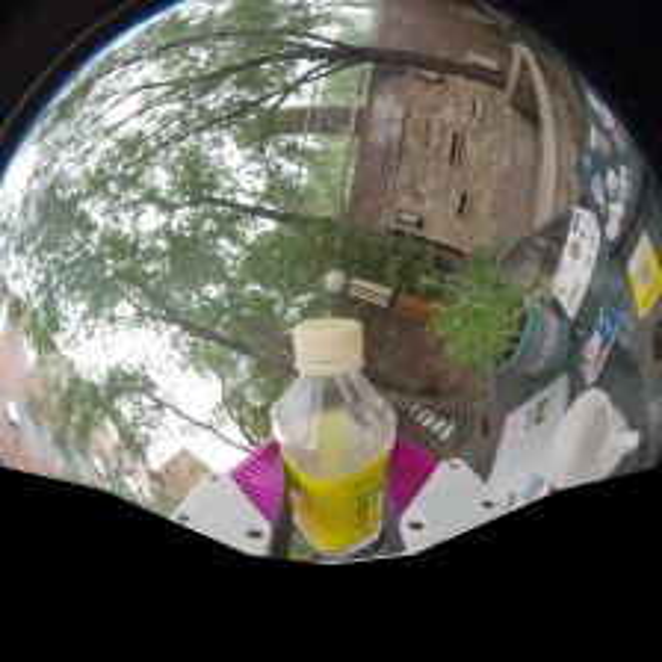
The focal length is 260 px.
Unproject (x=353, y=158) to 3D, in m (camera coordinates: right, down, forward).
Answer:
(0.270, -2.237, 2.822)

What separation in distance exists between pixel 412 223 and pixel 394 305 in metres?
1.218

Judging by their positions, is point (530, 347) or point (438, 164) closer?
point (530, 347)

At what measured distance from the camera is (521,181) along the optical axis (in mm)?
2063

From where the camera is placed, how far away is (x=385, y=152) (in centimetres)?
264.8

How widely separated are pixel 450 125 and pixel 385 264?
2.113 metres

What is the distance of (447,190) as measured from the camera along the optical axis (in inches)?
101.01

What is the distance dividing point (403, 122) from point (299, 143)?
4.848 feet

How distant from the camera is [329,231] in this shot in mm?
2843

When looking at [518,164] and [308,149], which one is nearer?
[518,164]

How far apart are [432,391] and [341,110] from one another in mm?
3940

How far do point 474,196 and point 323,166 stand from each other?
6.541 feet

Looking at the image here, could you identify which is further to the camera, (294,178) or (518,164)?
(294,178)

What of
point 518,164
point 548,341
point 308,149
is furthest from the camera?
point 308,149

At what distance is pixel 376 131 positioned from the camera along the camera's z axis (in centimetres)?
255.8

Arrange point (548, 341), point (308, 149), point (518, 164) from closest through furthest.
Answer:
point (548, 341)
point (518, 164)
point (308, 149)

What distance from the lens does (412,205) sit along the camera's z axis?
9.244 ft

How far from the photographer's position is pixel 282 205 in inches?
126.81

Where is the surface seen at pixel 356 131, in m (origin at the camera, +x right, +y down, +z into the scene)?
(0.313, -2.620, 2.650)

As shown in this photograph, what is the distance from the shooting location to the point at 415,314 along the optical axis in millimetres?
2334

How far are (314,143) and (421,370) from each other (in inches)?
131.39

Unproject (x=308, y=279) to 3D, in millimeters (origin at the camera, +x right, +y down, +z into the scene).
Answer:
(-275, -586, 2962)

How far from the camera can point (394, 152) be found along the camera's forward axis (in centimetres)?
260.5
